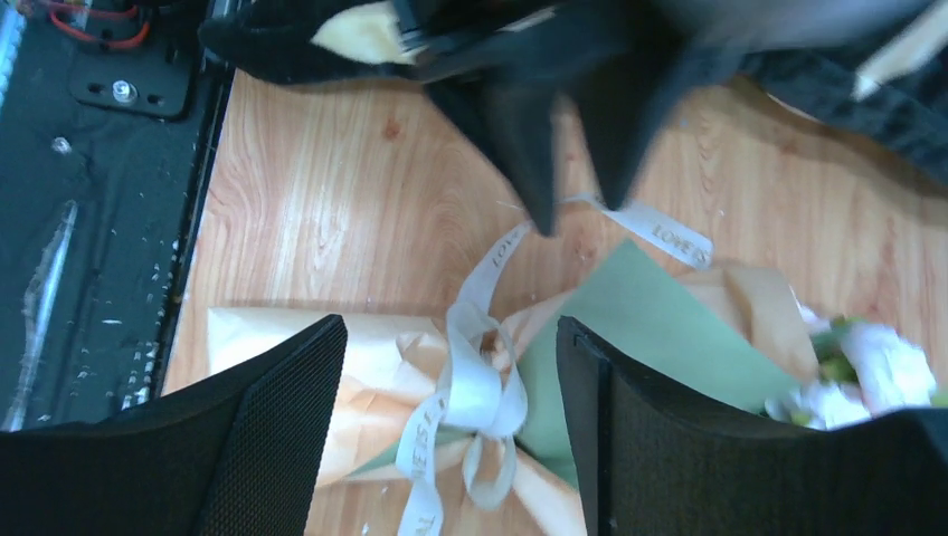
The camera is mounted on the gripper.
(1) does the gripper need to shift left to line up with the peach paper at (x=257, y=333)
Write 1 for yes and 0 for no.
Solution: 1
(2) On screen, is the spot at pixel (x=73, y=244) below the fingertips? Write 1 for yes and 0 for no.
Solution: 0.
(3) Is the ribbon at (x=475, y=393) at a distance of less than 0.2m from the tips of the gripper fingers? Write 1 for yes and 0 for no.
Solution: 1
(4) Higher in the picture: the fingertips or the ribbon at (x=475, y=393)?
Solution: The fingertips are higher in the picture.
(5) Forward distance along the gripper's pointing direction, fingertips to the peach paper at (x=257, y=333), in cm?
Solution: Roughly 6.7cm ahead of the tips.
